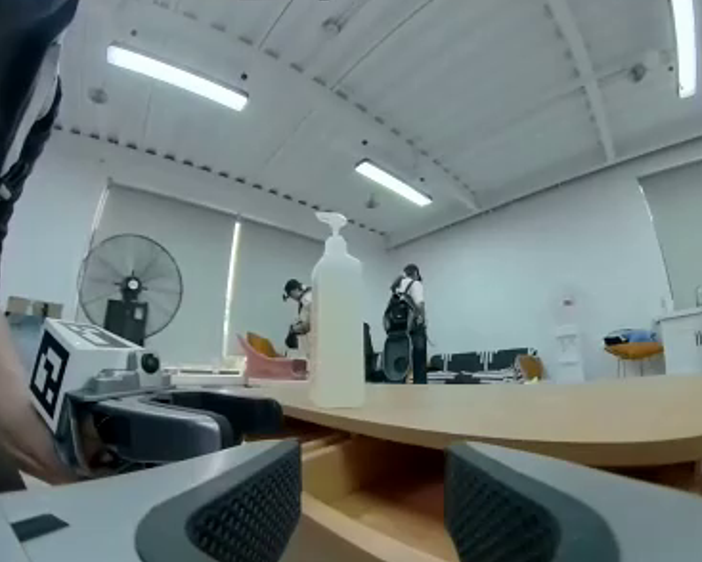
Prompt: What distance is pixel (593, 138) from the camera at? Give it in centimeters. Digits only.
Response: 246.7

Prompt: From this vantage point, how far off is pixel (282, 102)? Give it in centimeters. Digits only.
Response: 250.2

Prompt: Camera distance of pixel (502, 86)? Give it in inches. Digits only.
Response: 84.7

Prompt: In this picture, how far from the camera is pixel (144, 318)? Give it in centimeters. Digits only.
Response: 235.1

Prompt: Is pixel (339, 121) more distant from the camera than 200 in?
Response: Nope

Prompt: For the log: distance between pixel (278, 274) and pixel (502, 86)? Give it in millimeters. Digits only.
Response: 3542

